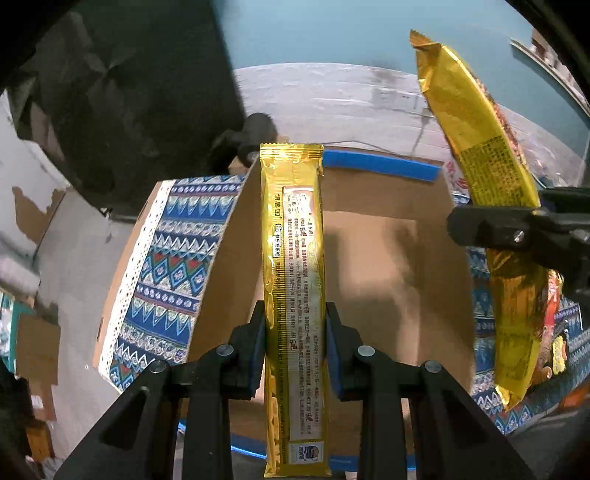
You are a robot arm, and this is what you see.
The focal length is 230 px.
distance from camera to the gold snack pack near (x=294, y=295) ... 107 mm.
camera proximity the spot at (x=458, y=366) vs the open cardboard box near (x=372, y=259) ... The spot at (x=458, y=366).
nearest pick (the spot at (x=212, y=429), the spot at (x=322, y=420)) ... The spot at (x=212, y=429).
